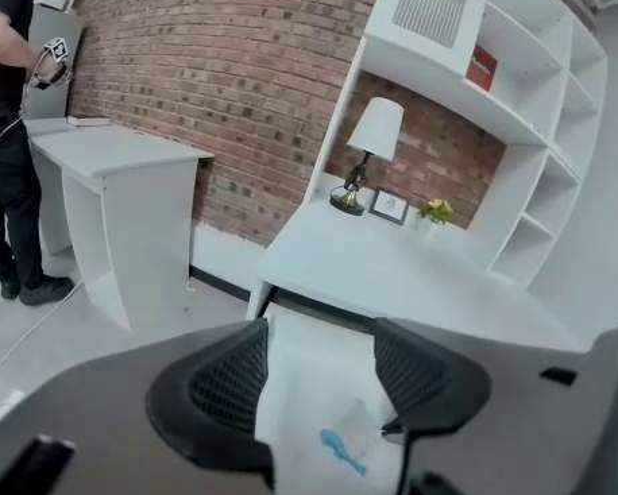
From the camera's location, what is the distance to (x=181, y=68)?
704 mm

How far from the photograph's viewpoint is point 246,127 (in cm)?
80.9

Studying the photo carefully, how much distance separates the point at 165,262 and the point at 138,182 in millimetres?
453

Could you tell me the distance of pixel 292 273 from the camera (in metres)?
0.303

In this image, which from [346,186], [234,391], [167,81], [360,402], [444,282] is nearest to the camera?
[234,391]

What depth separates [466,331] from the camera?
0.290 metres

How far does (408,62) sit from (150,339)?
1562 mm

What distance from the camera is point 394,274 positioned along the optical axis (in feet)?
1.310

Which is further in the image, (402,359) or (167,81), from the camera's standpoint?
(167,81)

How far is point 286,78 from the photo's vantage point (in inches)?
26.99

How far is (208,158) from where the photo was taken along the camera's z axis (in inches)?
35.54

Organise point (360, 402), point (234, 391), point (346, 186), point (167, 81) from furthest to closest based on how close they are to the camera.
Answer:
point (167, 81) > point (346, 186) > point (360, 402) > point (234, 391)

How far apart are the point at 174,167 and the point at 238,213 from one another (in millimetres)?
384

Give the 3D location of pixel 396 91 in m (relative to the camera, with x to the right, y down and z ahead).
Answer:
(0.350, -0.628, 0.636)

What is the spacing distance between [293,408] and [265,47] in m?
1.192

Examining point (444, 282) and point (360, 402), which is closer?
point (360, 402)

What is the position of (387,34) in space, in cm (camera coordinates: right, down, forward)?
(19.9, -54.3, 33.3)

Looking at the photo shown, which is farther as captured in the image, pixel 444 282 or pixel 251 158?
pixel 251 158

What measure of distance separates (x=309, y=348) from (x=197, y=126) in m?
1.059

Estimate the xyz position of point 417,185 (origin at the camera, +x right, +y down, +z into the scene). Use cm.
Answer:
(48.2, -26.7, 80.2)

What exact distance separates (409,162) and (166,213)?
1.068 metres

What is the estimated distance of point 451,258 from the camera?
0.622 metres

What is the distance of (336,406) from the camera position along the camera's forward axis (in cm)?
34.7
